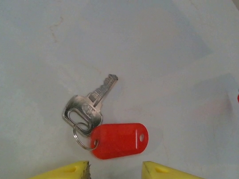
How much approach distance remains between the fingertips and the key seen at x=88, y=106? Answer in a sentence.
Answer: I'd say 1.1 inches.
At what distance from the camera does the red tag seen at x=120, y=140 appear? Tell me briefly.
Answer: Somewhere near 4.4 inches.
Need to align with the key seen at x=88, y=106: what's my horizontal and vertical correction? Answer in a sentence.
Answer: It needs 0.7 inches left and 0.9 inches up.
